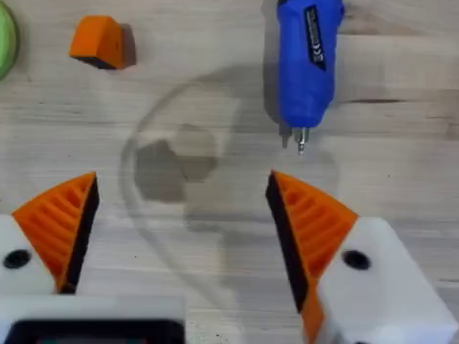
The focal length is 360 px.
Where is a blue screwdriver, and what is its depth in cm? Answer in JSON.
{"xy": [311, 14], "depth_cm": 28.0}
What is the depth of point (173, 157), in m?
0.347
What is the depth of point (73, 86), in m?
0.341
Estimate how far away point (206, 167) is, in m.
0.347
